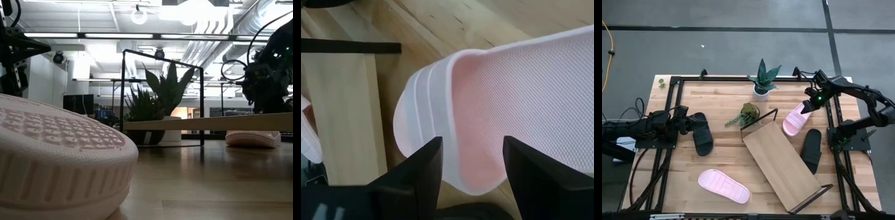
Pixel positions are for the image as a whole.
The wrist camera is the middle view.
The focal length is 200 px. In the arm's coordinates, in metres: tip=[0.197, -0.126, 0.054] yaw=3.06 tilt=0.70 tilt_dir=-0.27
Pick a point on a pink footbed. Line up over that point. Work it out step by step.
Pink footbed: pixel (550, 104)
Spot straight below the gripper: (519, 120)
Offset right in the picture ≈ 0.021 m
Offset up in the picture ≈ 0.015 m
Picture right, in the arm's axes = (cos(yaw), sin(yaw)) = (cos(3.06), sin(3.06)) = (-0.997, 0.082)
Picture up, in the arm's axes = (-sin(yaw), cos(yaw)) = (-0.082, -0.997)
Move = offset right * picture right + offset up * picture up = 0.021 * (-0.997, 0.082) + 0.015 * (-0.082, -0.997) = (-0.022, -0.013) m
New position = tip + move = (0.197, -0.126) + (-0.022, -0.013) = (0.175, -0.139) m
Distance to move = sqrt((-0.022)^2 + (-0.013)^2) = 0.026 m
Lined up already (within 0.02 m)? 0.026 >= 0.02, so no
